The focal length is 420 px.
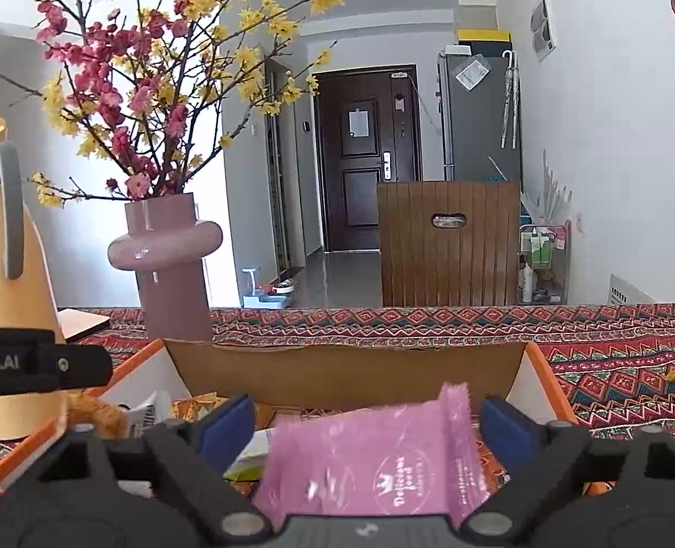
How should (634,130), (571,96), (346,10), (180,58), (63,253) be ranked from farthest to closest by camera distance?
(346,10) → (63,253) → (571,96) → (634,130) → (180,58)

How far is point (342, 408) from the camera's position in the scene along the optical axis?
34.5cm

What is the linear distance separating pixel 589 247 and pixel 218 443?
5.880ft

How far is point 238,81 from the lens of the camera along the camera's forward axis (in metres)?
0.426

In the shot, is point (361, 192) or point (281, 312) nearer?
point (281, 312)

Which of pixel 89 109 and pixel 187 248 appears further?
pixel 187 248

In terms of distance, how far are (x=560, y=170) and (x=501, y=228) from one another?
113.5 cm

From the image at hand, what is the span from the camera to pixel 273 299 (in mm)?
3018

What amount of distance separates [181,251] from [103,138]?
162 mm

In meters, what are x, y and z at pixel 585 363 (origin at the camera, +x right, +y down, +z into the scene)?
(0.265, 0.093, 0.387)

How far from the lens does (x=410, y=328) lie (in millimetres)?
546

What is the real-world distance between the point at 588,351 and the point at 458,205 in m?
0.740

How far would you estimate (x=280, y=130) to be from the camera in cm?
385.5

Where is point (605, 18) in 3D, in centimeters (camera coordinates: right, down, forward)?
(91.9, -93.4, 105.9)

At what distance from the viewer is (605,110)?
1238 millimetres

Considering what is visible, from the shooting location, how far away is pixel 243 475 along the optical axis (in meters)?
0.257

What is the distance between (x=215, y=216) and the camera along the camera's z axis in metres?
2.815
